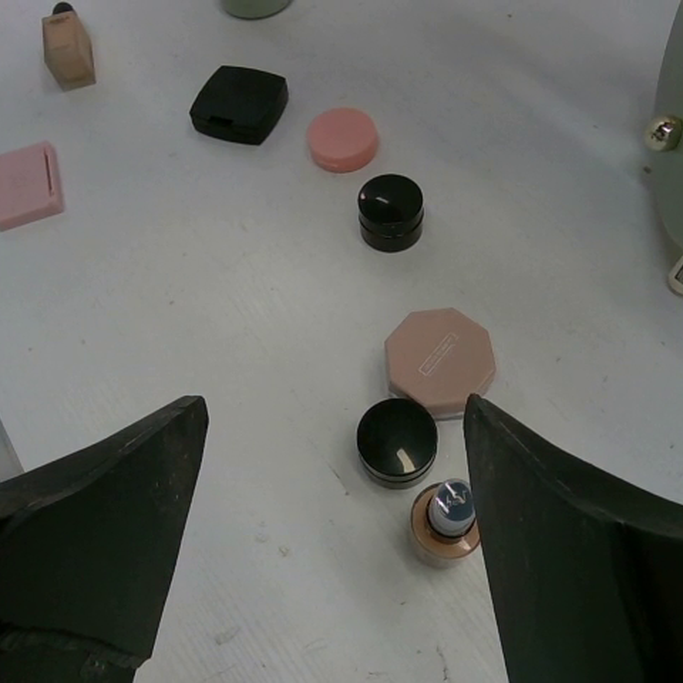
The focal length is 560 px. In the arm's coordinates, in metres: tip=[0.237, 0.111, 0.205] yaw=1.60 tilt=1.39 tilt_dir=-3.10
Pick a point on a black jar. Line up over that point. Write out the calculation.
Black jar: pixel (397, 443)
Spot straight below the gripper: (361, 538)
Gap right in the image ≈ 0.021 m
Gap up in the image ≈ 0.044 m
Image right, in the arm's axes = (cos(yaw), sin(yaw)) = (cos(1.60), sin(1.60)) = (-0.029, 1.000)
Image up, in the arm's axes = (-sin(yaw), cos(yaw)) = (-1.000, -0.029)
Move = gap right · image right + gap up · image up = 0.021 · (-0.029, 1.000) + 0.044 · (-1.000, -0.029) = (-0.045, 0.020) m
Target = tip + move = (0.237, 0.111) + (-0.045, 0.020) = (0.192, 0.131) m
Length of the move = √((-0.045)² + 0.020²) = 0.049 m
Lined up already (within 0.02 m)? 0.049 ≥ 0.02, so no
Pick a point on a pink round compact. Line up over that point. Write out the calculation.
Pink round compact: pixel (343, 138)
Spot straight below the gripper: (361, 538)
Gap right in the image ≈ -0.015 m
Gap up in the image ≈ 0.294 m
Image right, in the arm's axes = (cos(yaw), sin(yaw)) = (cos(1.60), sin(1.60)) = (-0.029, 1.000)
Image up, in the arm's axes = (-sin(yaw), cos(yaw)) = (-1.000, -0.029)
Move = gap right · image right + gap up · image up = -0.015 · (-0.029, 1.000) + 0.294 · (-1.000, -0.029) = (-0.294, -0.024) m
Target = tip + move = (0.237, 0.111) + (-0.294, -0.024) = (-0.057, 0.087) m
Length of the move = √((-0.294)² + (-0.024)²) = 0.295 m
Lined up already (within 0.02 m)? 0.295 ≥ 0.02, so no
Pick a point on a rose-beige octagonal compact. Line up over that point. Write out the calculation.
Rose-beige octagonal compact: pixel (440, 356)
Spot straight below the gripper: (361, 538)
Gap right in the image ≈ 0.048 m
Gap up in the image ≈ 0.099 m
Image right, in the arm's axes = (cos(yaw), sin(yaw)) = (cos(1.60), sin(1.60)) = (-0.029, 1.000)
Image up, in the arm's axes = (-sin(yaw), cos(yaw)) = (-1.000, -0.029)
Move = gap right · image right + gap up · image up = 0.048 · (-0.029, 1.000) + 0.099 · (-1.000, -0.029) = (-0.100, 0.045) m
Target = tip + move = (0.237, 0.111) + (-0.100, 0.045) = (0.137, 0.156) m
Length of the move = √((-0.100)² + 0.045²) = 0.110 m
Lined up already (within 0.02 m)? 0.110 ≥ 0.02, so no
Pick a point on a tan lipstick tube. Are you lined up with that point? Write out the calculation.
Tan lipstick tube: pixel (444, 524)
Spot straight below the gripper: (361, 538)
Gap right in the image ≈ 0.040 m
Gap up in the image ≈ -0.008 m (measured parallel to the ground, though from here the point appears above the landing spot)
Image right, in the arm's axes = (cos(yaw), sin(yaw)) = (cos(1.60), sin(1.60)) = (-0.029, 1.000)
Image up, in the arm's axes = (-sin(yaw), cos(yaw)) = (-1.000, -0.029)
Move = gap right · image right + gap up · image up = 0.040 · (-0.029, 1.000) + (-0.008) · (-1.000, -0.029) = (0.007, 0.040) m
Target = tip + move = (0.237, 0.111) + (0.007, 0.040) = (0.244, 0.151) m
Length of the move = √(0.007² + 0.040²) = 0.041 m
Lined up (within 0.02 m)? 0.041 ≥ 0.02, so no
